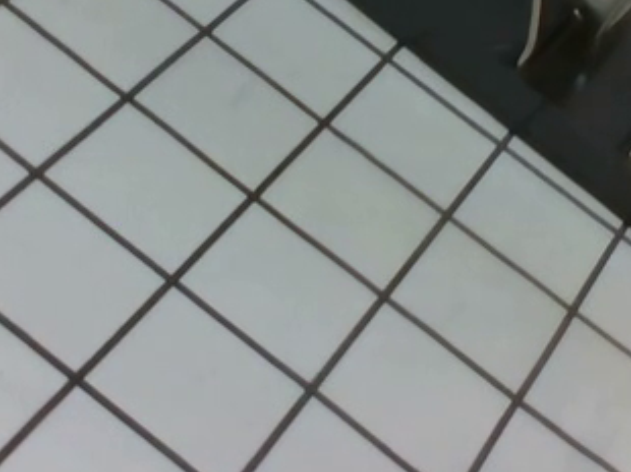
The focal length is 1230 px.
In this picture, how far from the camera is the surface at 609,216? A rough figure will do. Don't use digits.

forty-one centimetres

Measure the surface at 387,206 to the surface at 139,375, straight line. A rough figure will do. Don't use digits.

ten centimetres

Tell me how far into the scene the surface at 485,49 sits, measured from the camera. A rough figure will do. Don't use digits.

forty-one centimetres

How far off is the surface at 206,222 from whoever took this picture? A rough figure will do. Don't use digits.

thirty-six centimetres

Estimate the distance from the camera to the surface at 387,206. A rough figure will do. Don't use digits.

thirty-eight centimetres

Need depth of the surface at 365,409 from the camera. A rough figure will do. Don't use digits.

thirty-four centimetres

